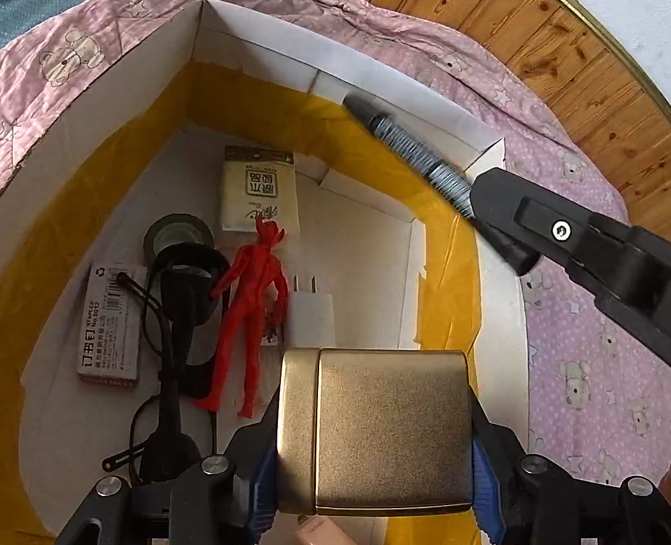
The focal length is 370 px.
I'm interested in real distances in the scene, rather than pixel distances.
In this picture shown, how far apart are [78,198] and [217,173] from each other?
12.5cm

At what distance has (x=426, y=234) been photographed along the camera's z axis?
0.963 feet

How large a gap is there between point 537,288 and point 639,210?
43.6 centimetres

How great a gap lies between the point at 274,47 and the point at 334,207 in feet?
0.45

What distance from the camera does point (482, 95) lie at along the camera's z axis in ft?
1.57

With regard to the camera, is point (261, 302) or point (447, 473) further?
point (261, 302)

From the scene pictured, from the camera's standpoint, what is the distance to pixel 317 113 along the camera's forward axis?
242 mm

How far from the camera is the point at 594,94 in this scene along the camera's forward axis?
42.9cm

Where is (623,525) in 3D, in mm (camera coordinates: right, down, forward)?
(58, 52, 46)

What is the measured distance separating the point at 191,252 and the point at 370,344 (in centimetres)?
13.5

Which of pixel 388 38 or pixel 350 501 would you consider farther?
pixel 388 38

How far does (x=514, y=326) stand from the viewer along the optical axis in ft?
0.52

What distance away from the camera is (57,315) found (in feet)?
0.54

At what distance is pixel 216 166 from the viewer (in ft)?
0.87

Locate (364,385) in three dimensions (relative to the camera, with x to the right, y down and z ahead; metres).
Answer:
(0.007, 0.029, 0.093)

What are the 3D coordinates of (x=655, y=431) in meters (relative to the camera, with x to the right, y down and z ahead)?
(0.462, 0.227, 0.354)

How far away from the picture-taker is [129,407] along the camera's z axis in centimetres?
18.0

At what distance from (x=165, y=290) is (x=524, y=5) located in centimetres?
55.4

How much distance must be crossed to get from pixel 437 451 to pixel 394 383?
2.2 centimetres

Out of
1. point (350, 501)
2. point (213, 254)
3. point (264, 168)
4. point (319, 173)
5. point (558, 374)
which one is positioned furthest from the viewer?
point (558, 374)

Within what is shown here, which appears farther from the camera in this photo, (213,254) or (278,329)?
(278,329)

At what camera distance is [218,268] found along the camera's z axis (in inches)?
8.04

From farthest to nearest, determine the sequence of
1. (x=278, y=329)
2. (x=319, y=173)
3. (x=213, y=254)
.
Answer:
(x=319, y=173), (x=278, y=329), (x=213, y=254)
